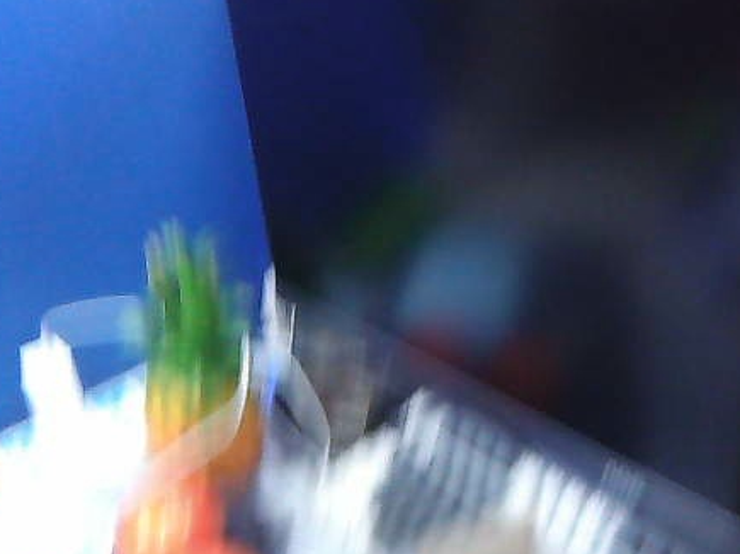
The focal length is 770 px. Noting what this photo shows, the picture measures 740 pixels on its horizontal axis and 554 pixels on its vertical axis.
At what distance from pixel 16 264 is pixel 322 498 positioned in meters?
0.34

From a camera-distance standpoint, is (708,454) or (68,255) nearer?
(708,454)

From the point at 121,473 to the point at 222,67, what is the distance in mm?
383

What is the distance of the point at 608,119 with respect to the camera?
1.019 ft

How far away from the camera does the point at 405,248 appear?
1.500 feet

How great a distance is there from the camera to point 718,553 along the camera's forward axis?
36.5cm

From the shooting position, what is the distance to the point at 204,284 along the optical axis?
24.56 inches

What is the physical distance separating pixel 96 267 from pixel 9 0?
9.50 inches

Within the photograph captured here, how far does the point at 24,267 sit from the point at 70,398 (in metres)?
0.13

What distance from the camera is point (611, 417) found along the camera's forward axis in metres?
0.38

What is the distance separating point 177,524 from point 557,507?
0.28 meters

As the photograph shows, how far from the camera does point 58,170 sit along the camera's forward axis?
0.70 metres

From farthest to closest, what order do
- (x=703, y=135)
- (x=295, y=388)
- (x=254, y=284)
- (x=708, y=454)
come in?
(x=254, y=284), (x=295, y=388), (x=708, y=454), (x=703, y=135)

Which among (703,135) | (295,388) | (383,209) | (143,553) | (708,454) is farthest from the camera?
(295,388)

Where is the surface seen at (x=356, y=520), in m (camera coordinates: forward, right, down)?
(0.621, -0.011, 0.195)

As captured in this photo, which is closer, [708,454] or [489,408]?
[708,454]

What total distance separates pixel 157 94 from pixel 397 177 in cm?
37.3

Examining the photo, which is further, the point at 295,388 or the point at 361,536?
the point at 295,388

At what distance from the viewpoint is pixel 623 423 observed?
38.0 centimetres

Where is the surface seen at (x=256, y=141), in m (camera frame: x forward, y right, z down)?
(0.543, -0.079, -0.094)

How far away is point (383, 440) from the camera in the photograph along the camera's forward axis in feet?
2.24

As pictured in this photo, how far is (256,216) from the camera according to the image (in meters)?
0.82

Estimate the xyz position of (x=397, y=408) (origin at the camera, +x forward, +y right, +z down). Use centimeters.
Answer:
(71.3, 2.5, 12.2)
